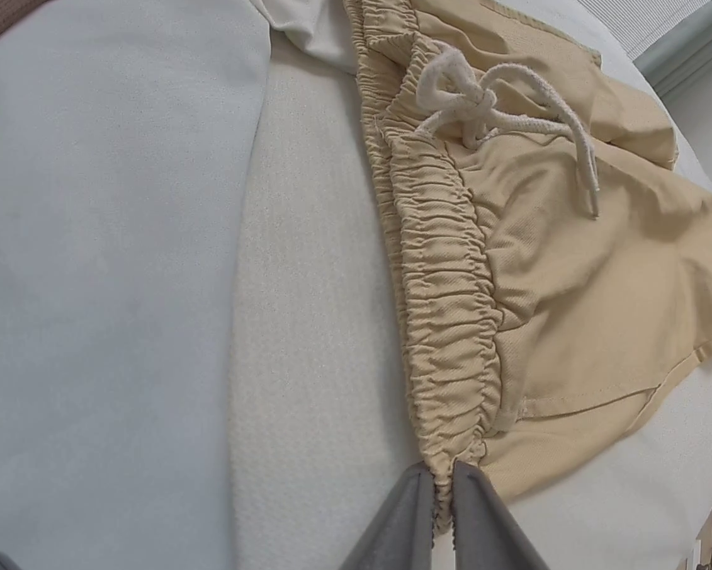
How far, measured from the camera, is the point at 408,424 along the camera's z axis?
95mm

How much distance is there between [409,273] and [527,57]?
16.1cm

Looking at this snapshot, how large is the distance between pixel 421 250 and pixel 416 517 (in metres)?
0.07

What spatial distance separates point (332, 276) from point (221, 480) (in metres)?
0.07

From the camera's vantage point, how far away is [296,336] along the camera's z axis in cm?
9.7

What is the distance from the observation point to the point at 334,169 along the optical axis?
0.12 m

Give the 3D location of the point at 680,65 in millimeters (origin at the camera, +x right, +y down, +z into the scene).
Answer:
(1521, -1154, 903)

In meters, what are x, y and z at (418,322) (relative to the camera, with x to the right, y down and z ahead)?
(0.018, 0.011, 0.091)

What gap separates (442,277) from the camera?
0.10 meters

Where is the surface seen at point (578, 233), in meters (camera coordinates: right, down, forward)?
(0.097, -0.024, 0.121)

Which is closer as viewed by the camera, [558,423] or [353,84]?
[558,423]

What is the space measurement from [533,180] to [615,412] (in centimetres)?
11.3

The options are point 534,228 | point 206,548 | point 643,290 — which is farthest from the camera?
point 643,290

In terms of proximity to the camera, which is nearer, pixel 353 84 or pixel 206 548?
pixel 206 548

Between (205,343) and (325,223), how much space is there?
56mm

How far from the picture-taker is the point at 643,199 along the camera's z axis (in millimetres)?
151

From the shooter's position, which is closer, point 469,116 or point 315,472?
point 315,472

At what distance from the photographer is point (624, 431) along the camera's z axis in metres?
0.11

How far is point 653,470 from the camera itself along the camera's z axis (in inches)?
4.62

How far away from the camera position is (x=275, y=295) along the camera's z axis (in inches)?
3.92

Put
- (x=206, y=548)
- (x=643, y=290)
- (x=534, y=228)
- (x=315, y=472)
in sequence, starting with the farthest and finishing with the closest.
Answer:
1. (x=643, y=290)
2. (x=534, y=228)
3. (x=315, y=472)
4. (x=206, y=548)

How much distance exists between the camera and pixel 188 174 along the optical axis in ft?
0.31

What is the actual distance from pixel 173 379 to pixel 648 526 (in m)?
0.23
